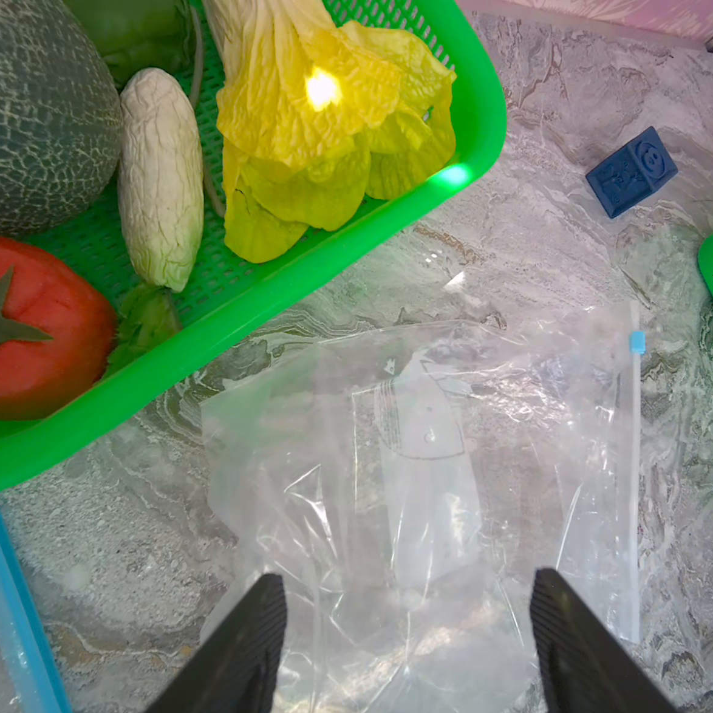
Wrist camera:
relative position of the blue cube located at (633, 171) wrt fingertips in gripper coords
[cm] Answer in JSON. Count right and down and forward as positive.
Answer: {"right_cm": 22.2, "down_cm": -5.9, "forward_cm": 38.0}
How far are the tips of the gripper jaws from the zip-top bag located at (418, 441)? [cm] Answer in JSON.
Answer: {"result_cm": 21.9}
